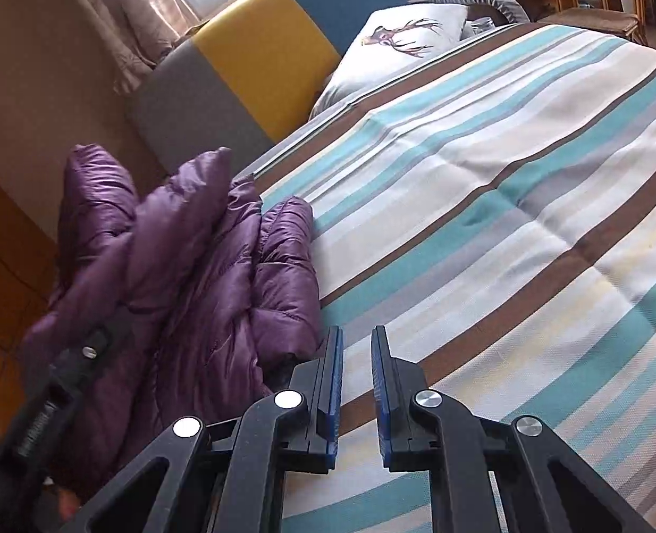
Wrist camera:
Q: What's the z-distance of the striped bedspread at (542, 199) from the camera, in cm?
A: 17 cm
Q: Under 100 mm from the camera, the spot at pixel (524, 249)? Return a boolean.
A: False
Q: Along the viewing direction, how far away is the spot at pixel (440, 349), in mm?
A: 157 mm
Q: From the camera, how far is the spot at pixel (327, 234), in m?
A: 0.27 m
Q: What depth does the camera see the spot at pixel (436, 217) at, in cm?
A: 21 cm
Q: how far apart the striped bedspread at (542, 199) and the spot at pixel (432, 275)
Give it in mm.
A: 88 mm
